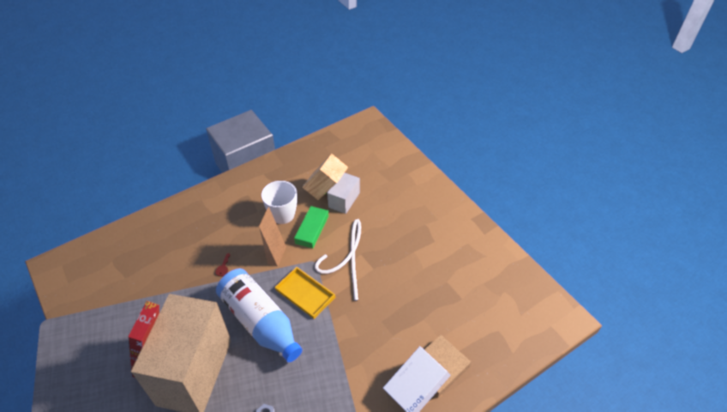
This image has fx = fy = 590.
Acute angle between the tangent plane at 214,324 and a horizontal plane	90 degrees
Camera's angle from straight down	40 degrees
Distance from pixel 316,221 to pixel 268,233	11.8 cm
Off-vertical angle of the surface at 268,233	10 degrees
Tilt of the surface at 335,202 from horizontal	90 degrees
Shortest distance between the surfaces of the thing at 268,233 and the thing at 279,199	4.0 cm
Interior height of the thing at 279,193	6.0 cm
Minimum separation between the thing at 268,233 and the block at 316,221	1.7 cm
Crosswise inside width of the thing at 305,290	5.1 cm
